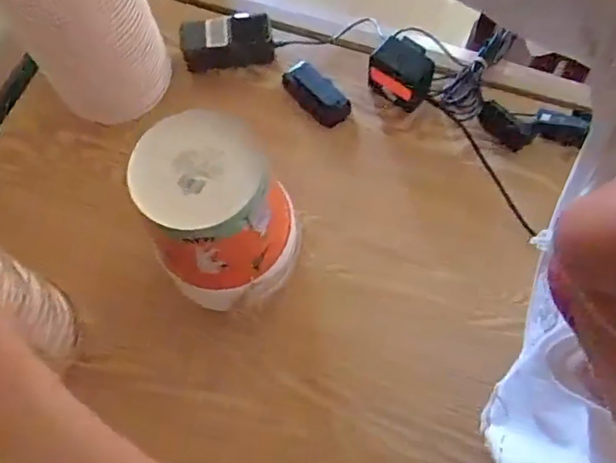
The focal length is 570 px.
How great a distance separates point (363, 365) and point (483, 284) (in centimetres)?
17.4

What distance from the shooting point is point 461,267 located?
2.280ft

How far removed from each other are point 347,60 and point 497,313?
0.407 m

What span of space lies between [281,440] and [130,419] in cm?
16.9

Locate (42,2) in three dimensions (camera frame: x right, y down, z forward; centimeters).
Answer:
(-32.3, -27.9, 69.6)

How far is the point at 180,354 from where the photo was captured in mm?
668

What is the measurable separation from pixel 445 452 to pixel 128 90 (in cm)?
62.2

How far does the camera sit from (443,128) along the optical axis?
2.483ft

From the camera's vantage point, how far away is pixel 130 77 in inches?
31.17

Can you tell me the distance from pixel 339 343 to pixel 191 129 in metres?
0.299

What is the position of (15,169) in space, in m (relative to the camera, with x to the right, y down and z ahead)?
(-0.394, -0.083, 0.771)

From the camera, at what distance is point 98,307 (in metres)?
0.692

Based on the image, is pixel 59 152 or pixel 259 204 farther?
pixel 59 152

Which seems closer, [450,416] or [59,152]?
[450,416]

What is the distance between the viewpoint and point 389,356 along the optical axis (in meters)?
0.669

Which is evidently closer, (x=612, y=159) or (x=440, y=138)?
(x=612, y=159)

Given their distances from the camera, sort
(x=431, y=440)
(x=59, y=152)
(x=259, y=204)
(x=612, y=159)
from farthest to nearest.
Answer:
1. (x=59, y=152)
2. (x=431, y=440)
3. (x=259, y=204)
4. (x=612, y=159)

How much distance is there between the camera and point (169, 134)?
0.561 m

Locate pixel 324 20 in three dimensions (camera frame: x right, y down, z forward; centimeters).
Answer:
(2.5, -31.6, 85.5)

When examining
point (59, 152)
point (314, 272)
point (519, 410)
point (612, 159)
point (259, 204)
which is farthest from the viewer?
point (59, 152)

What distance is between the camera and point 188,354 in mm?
668

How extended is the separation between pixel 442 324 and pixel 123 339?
1.233 feet

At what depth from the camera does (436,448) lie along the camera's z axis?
625 mm
